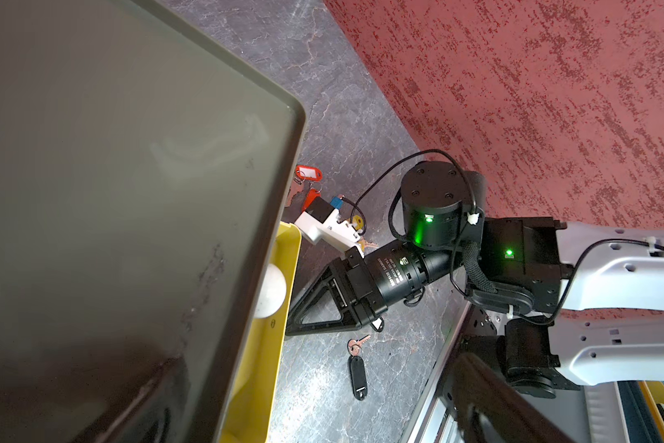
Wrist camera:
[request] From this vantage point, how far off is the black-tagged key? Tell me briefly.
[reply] Roughly 14.5 inches from the viewpoint.
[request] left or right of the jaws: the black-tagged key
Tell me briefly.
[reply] Right!
